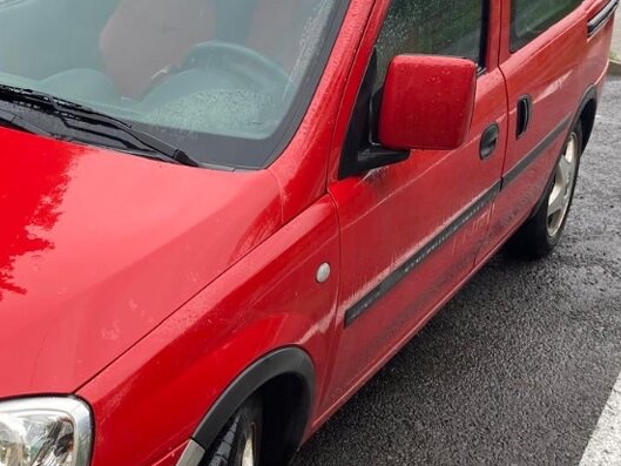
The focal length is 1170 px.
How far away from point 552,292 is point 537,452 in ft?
4.96

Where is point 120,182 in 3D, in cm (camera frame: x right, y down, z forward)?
(-46, -12, 279)

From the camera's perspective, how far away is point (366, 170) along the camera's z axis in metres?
3.23

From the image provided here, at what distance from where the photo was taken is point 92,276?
8.13 ft

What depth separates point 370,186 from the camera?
328cm

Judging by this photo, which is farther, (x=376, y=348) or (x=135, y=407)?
(x=376, y=348)

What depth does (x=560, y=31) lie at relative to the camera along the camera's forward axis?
4.91 metres

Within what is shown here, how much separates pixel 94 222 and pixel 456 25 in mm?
1643

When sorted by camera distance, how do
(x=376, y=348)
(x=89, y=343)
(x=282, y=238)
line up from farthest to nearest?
1. (x=376, y=348)
2. (x=282, y=238)
3. (x=89, y=343)

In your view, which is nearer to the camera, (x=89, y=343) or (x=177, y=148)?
(x=89, y=343)

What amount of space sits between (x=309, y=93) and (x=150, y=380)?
3.30 ft

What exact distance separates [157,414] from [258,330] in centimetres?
42

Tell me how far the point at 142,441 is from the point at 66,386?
211 millimetres

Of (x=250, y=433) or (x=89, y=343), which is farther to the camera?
(x=250, y=433)

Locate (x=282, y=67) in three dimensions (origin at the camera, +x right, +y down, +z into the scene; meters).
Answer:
(-0.08, -0.44, 3.14)

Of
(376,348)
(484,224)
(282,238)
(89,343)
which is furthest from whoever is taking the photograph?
(484,224)

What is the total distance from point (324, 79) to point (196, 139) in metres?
0.38

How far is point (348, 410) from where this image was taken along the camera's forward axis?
434 centimetres

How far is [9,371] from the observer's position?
2.25 meters

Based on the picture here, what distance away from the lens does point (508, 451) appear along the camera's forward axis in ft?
13.9

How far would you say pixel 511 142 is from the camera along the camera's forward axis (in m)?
4.42

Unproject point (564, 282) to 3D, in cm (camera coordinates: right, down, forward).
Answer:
(119, 23, 577)

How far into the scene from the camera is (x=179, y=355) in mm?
2482
